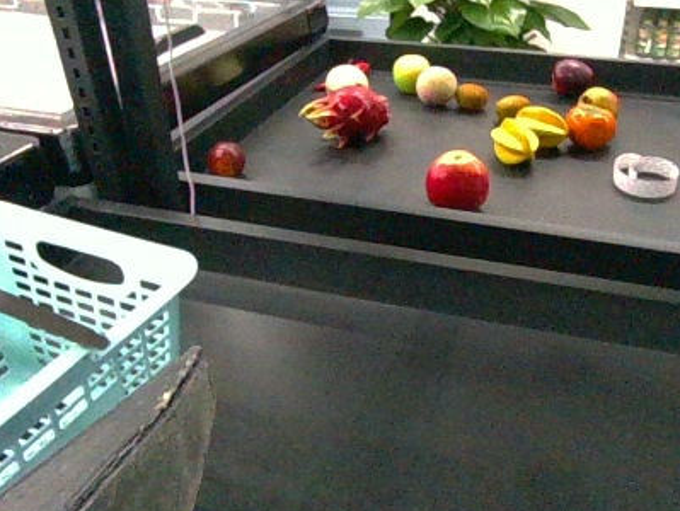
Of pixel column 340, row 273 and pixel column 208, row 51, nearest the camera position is pixel column 340, row 273.
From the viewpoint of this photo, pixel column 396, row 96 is 55.2 inches away.
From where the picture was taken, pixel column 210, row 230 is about 34.7 inches away.
